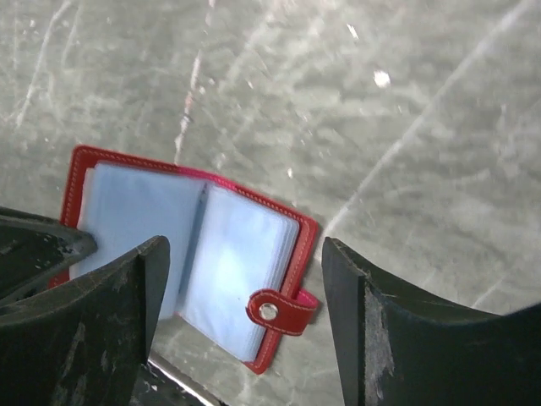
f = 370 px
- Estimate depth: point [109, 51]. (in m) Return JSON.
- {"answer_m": 0.271}
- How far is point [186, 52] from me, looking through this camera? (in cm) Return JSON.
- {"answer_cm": 23.8}
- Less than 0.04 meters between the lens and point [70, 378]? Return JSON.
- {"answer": false}
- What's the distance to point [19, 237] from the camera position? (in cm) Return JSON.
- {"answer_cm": 18.9}
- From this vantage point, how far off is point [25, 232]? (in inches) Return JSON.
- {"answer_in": 7.5}
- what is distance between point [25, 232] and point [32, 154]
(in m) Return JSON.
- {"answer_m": 0.175}
